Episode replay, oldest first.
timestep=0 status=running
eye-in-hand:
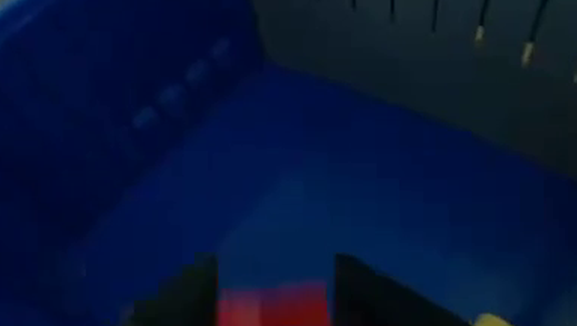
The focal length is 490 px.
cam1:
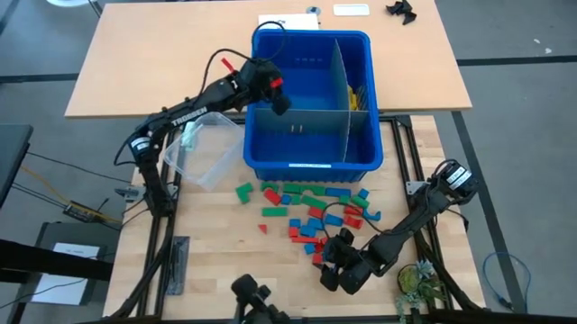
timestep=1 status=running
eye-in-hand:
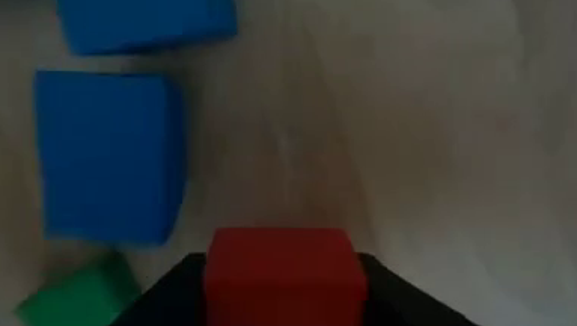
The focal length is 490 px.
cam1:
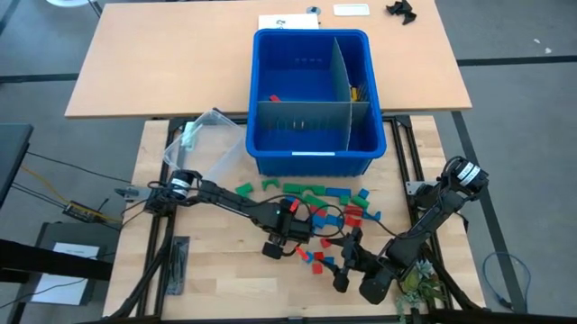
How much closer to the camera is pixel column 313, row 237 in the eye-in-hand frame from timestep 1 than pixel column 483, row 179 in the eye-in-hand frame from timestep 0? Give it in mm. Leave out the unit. 285
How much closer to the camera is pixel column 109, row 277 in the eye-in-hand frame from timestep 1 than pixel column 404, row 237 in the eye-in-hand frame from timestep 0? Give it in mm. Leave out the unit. 247
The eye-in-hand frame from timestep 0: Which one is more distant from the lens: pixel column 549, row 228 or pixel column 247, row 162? pixel column 247, row 162
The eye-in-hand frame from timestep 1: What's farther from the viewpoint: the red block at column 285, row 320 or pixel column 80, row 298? pixel column 80, row 298
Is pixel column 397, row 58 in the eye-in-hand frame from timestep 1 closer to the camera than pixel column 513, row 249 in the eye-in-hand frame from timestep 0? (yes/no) yes
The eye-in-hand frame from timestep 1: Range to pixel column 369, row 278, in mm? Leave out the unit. 92
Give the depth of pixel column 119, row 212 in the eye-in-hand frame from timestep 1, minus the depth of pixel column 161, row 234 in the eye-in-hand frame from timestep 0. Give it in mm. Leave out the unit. -307
